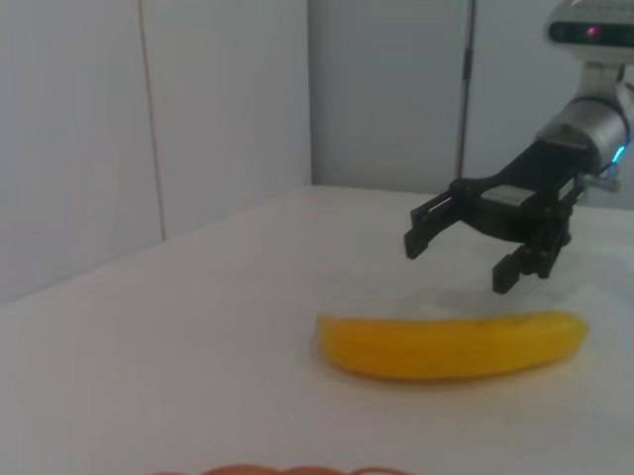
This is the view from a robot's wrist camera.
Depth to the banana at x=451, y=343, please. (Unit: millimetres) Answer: 381 millimetres.
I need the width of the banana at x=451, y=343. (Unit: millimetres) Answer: 37 millimetres.
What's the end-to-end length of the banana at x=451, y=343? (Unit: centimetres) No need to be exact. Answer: 18 centimetres.
